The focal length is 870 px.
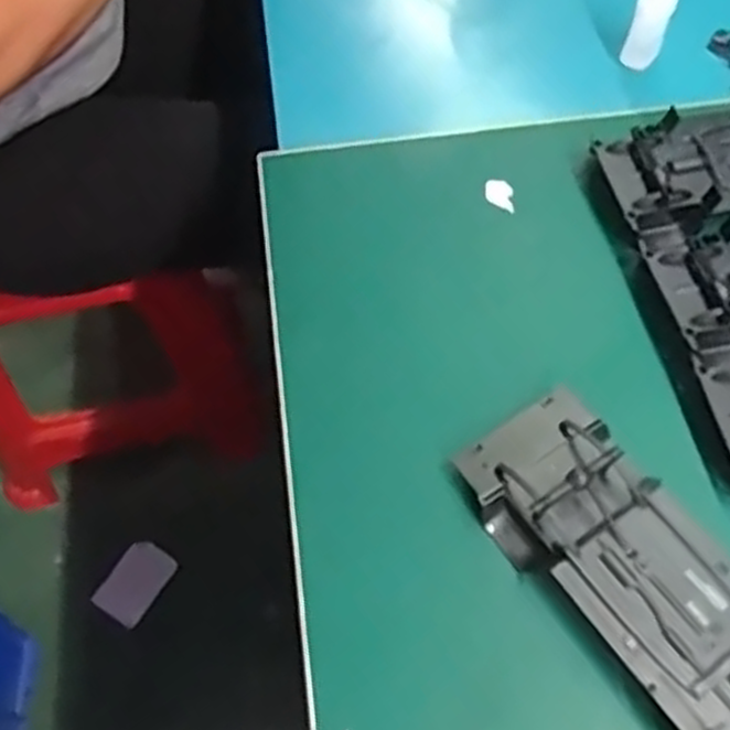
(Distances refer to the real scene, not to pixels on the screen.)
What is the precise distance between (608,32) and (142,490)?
799 mm

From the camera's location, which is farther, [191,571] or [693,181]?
[191,571]

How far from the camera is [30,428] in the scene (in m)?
1.020

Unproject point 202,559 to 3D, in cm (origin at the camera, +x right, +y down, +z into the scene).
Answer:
(-20.8, 24.4, 112.2)

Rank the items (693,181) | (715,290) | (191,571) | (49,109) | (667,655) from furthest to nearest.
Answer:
1. (191,571)
2. (49,109)
3. (693,181)
4. (715,290)
5. (667,655)

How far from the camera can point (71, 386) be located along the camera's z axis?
1253 mm

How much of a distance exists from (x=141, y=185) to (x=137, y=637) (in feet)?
2.091

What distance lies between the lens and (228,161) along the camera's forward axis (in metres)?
0.709

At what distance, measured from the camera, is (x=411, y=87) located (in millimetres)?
579

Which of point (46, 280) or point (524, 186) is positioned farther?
point (46, 280)

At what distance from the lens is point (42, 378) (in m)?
1.233

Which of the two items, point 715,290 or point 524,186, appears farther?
point 524,186

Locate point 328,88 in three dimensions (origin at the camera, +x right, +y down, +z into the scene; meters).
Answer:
(-0.025, -0.188, 0.574)

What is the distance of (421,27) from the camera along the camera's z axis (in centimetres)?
60.9

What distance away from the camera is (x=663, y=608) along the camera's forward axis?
0.388 m

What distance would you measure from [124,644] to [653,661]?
0.872 metres

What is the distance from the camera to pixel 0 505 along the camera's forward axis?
1170mm

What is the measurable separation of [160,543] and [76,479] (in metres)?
0.135

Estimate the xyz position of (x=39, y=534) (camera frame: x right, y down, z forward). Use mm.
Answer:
(-442, 226, 1182)

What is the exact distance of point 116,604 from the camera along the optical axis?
43.79 inches

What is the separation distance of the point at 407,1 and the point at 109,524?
77.2 centimetres

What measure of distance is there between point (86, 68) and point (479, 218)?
404 millimetres

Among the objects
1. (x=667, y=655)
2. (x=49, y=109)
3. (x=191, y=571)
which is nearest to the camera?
(x=667, y=655)
